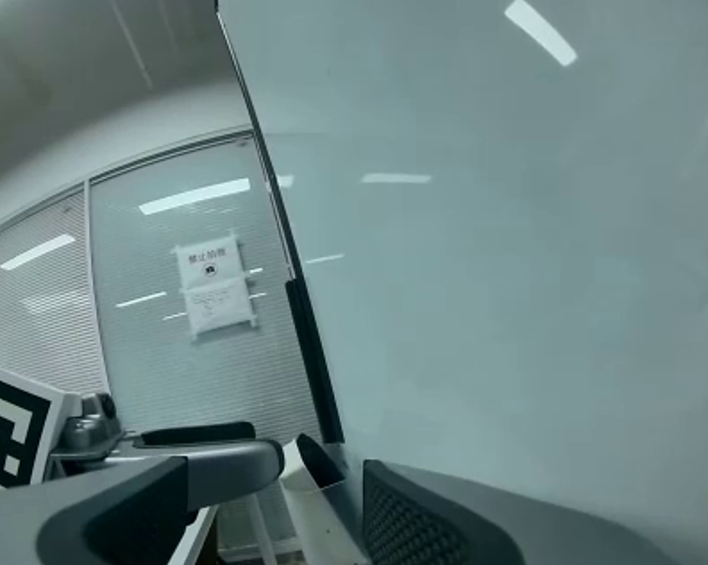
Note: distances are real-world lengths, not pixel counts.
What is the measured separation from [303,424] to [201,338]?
2.108ft

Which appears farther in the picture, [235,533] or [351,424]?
[235,533]

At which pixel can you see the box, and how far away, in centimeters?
(319, 521), 14.8 centimeters

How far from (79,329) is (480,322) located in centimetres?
164.9

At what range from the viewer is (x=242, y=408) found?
3.516ft

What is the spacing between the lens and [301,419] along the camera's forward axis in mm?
1142

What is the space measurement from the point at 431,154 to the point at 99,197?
1.82 m

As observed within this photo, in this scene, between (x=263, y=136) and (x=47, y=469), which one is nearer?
(x=47, y=469)

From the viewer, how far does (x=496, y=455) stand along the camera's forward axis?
0.08 meters

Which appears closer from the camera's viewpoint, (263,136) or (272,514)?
(263,136)

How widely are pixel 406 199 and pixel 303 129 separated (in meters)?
0.12

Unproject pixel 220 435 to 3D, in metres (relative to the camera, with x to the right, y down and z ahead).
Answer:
(-0.099, 0.118, 0.168)

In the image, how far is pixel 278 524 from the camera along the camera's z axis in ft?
3.17

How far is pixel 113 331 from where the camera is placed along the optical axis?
964mm

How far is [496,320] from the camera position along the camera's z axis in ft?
0.27

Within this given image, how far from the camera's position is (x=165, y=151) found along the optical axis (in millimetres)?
1270

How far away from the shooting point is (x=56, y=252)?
3.140ft

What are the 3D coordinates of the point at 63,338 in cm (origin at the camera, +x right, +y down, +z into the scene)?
(-148.9, 22.7, 86.5)
